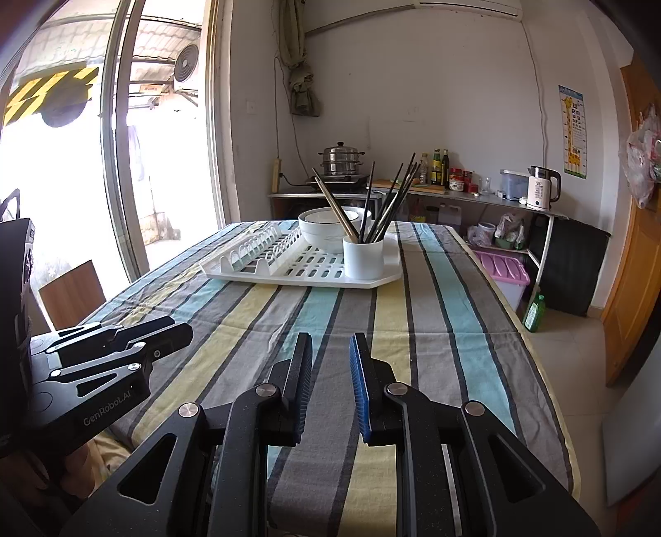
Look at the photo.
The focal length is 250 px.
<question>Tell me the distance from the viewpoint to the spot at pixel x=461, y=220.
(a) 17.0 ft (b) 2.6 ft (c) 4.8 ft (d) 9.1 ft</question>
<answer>(c)</answer>
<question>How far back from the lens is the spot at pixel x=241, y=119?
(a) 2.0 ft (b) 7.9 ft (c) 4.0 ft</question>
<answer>(c)</answer>
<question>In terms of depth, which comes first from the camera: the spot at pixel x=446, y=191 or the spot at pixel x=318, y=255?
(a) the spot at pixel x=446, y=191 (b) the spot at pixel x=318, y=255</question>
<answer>(b)</answer>
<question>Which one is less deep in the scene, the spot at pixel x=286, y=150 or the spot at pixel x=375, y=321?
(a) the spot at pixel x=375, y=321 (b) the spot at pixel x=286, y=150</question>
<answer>(a)</answer>
